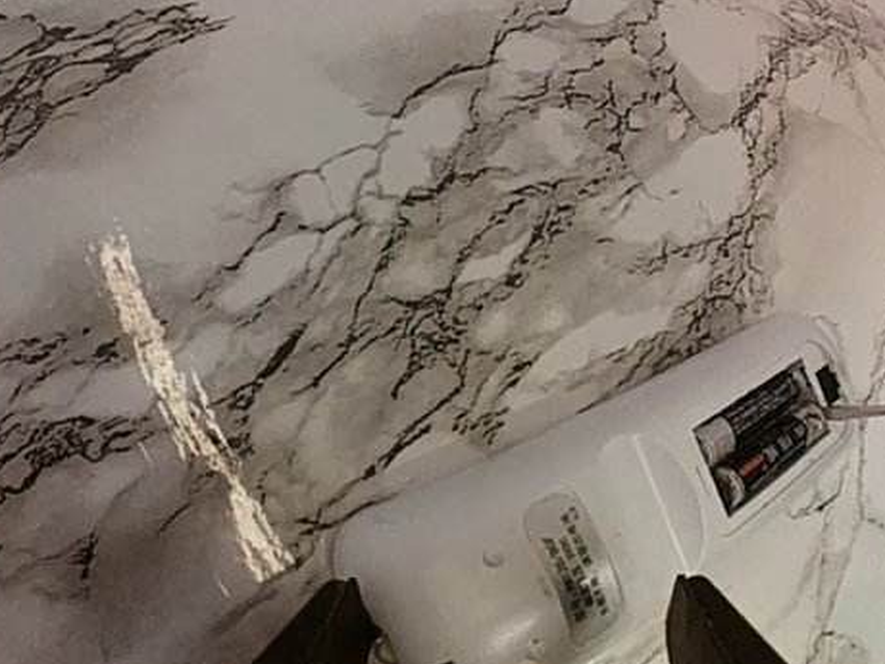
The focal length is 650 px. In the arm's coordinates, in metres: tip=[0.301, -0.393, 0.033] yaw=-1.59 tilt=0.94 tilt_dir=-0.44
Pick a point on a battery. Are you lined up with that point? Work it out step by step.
Battery: at (739, 478)
Going straight down, the gripper lands at: (509, 611)
Error right in the image ~ 0.058 m
Error up in the image ~ 0.022 m
Image right, in the arm's axes = (cos(yaw), sin(yaw)) = (cos(-1.59), sin(-1.59)) = (-0.019, -1.000)
Image up, in the arm's axes = (-sin(yaw), cos(yaw)) = (1.000, -0.019)
Move = error right * image right + error up * image up = 0.058 * (-0.019, -1.000) + 0.022 * (1.000, -0.019) = (0.021, -0.058) m
Target = tip + move = (0.301, -0.393) + (0.021, -0.058) = (0.322, -0.451) m
Distance to move = sqrt(0.021**2 + (-0.058)**2) = 0.062 m
Lined up (within 0.02 m)? 0.062 >= 0.02, so no
